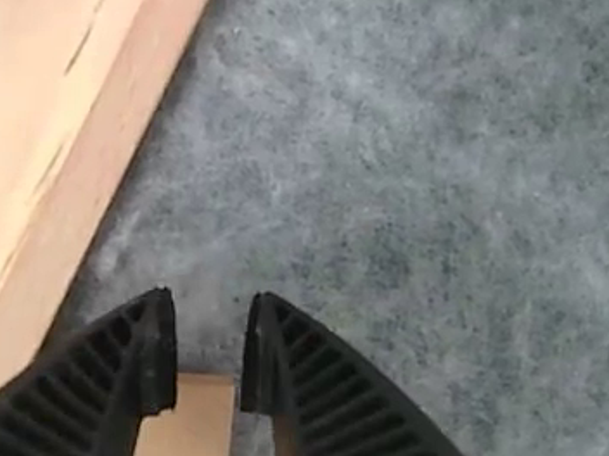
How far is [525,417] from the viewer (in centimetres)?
16.1

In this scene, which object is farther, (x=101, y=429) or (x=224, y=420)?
(x=224, y=420)

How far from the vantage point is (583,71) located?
6.29 inches

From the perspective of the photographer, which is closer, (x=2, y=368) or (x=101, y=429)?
(x=101, y=429)

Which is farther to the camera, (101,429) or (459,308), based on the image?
(459,308)

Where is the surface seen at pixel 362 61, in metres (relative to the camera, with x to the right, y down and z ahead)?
(0.011, -0.032, 0.150)

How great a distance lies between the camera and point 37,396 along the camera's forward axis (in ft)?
0.32

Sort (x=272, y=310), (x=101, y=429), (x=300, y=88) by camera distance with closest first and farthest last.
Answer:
1. (x=101, y=429)
2. (x=272, y=310)
3. (x=300, y=88)

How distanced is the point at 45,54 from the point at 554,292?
108 millimetres

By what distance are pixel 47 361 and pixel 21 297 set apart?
0.102ft

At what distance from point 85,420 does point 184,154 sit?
0.06m

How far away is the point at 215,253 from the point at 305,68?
3.9cm

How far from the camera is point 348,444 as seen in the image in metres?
0.10

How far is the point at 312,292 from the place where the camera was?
0.15 metres

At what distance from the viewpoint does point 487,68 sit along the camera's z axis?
0.15m

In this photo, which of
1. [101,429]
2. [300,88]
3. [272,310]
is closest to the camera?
[101,429]

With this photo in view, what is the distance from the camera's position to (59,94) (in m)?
0.14

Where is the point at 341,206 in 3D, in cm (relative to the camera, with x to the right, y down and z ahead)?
(0.7, -0.4, 15.0)

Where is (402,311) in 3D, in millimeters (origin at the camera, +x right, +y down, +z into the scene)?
(19, 16, 154)

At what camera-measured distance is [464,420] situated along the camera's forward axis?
158 mm

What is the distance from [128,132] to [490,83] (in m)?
0.07

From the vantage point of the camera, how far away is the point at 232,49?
0.14 meters
